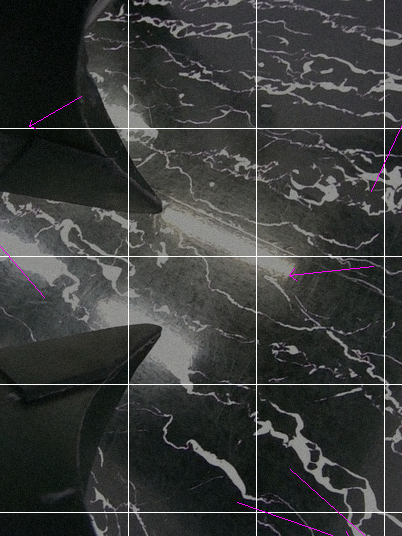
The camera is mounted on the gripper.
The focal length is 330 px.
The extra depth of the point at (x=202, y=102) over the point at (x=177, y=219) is 2 inches.
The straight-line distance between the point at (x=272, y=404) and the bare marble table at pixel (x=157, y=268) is 6 inches.
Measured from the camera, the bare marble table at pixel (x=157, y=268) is 11 inches away.
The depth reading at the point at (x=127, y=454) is 9 inches.
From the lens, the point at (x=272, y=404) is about 9 inches away.
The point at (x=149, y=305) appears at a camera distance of 11 inches.
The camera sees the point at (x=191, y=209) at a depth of 12 inches.
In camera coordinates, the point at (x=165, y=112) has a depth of 14 inches.
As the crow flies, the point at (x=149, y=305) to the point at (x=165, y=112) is 8 inches.
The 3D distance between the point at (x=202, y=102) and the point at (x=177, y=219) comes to 6 inches.
